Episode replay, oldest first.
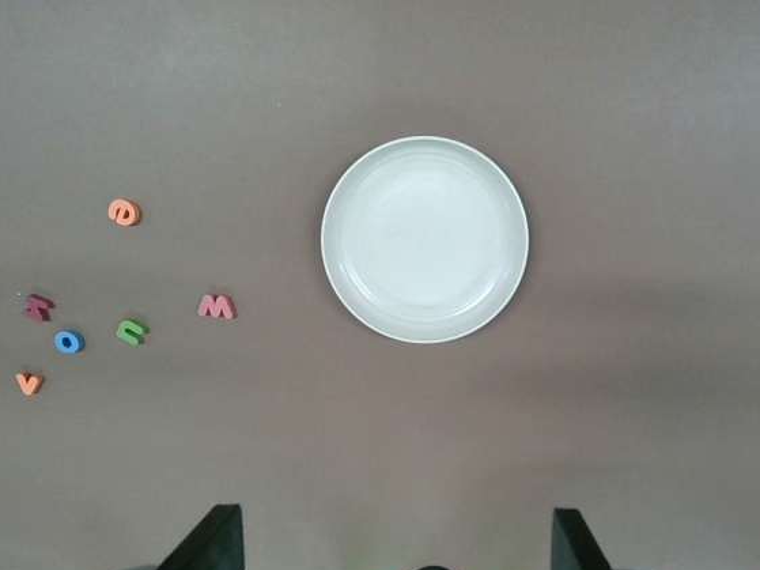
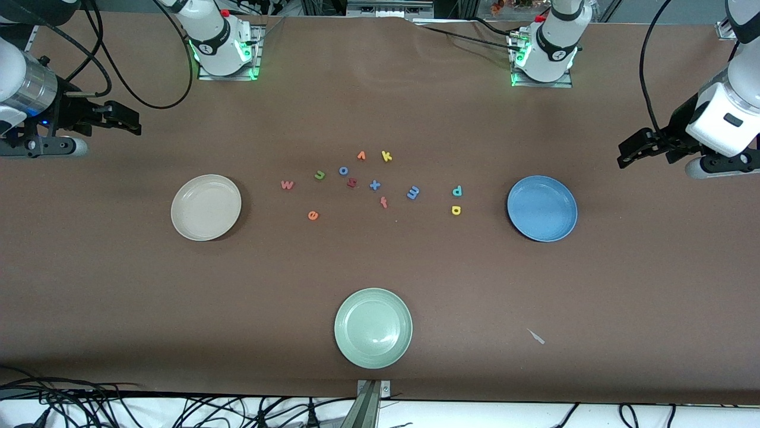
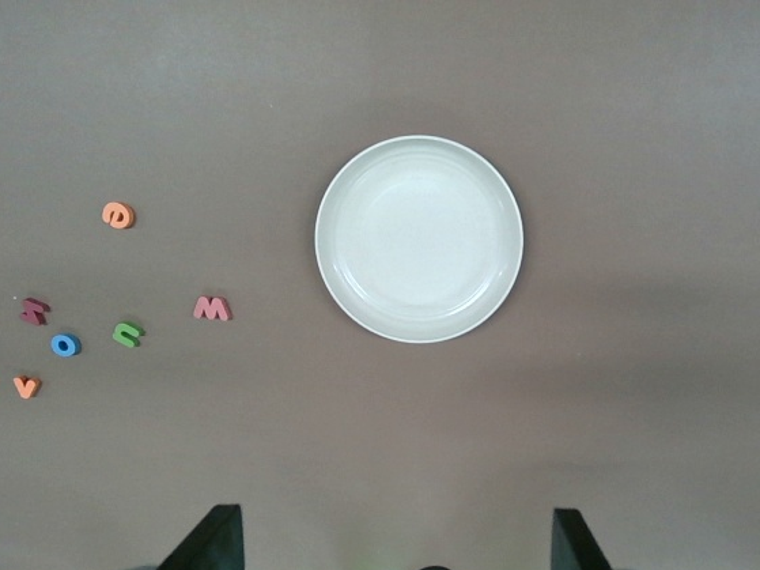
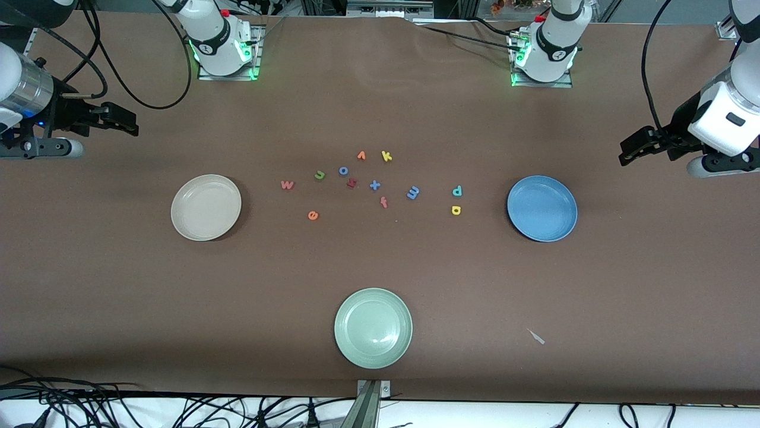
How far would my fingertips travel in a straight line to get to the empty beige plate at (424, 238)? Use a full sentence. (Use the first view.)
The empty beige plate at (424, 238) is located 38.8 centimeters from the end effector's fingertips.

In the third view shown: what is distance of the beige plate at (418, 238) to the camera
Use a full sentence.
The beige plate at (418, 238) sits 52.1 centimeters from the camera.

